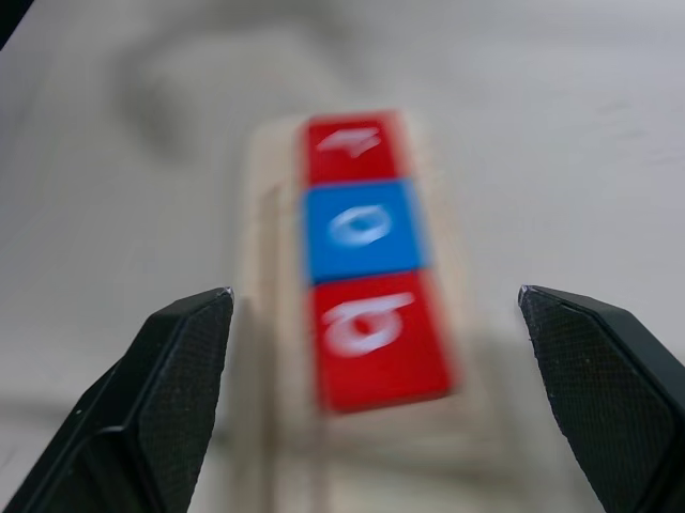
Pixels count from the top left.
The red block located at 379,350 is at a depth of 9.5 cm.
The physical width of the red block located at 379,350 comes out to 2.8 cm.
